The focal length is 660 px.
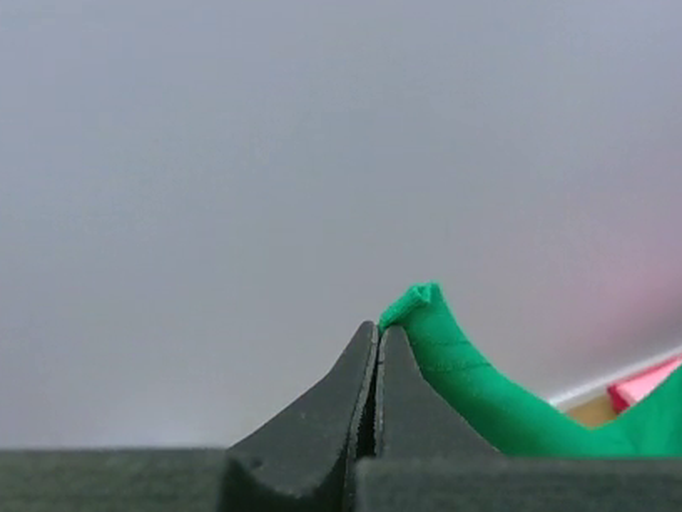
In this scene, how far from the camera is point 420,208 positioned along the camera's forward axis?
73.7 cm

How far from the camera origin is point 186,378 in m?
0.722

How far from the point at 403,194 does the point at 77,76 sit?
0.339 meters

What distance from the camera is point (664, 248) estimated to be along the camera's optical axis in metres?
0.926

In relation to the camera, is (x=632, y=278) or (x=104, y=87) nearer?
(x=104, y=87)

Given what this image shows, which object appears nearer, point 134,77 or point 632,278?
point 134,77

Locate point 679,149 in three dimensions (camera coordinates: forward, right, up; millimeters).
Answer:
(850, 462, 145)

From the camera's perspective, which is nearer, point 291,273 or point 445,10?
point 445,10

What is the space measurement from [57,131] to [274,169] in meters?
0.192

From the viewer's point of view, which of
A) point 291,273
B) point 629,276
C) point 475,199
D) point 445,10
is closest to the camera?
point 445,10

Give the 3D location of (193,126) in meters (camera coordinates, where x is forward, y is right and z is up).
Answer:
(0.606, -0.132, 0.117)

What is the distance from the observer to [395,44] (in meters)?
0.640

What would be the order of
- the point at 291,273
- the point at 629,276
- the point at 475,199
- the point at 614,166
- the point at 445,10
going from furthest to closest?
1. the point at 629,276
2. the point at 614,166
3. the point at 475,199
4. the point at 291,273
5. the point at 445,10

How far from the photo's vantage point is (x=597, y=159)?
80.3 centimetres

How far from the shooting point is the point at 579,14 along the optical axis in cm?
70.0

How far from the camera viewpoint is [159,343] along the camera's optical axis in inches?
27.22

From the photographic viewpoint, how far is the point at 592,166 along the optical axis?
0.807 m

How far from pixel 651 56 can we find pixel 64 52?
25.24 inches

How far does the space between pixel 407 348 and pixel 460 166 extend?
0.632m

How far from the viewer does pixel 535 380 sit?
94.3 cm

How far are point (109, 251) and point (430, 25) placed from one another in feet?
1.237

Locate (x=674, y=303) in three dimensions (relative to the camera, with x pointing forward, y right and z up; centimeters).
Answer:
(99.0, 52.9, -7.6)

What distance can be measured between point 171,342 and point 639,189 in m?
0.628
